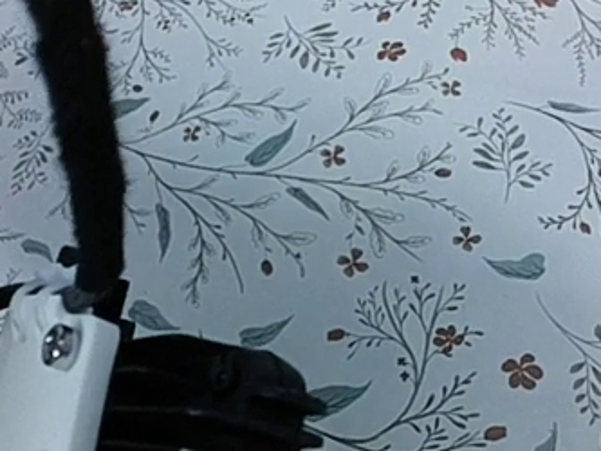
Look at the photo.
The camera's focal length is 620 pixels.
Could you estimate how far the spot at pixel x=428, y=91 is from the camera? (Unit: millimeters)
328 mm or so.

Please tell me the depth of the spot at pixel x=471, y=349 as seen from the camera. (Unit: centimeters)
About 25.6 cm.

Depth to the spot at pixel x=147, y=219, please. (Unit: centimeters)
Depth: 33.0 cm.

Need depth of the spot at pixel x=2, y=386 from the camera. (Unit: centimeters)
Looks like 10.0 cm.

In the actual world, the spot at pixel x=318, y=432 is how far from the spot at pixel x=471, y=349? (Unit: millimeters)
It comes to 76 mm.

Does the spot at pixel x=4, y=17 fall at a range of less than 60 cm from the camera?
yes

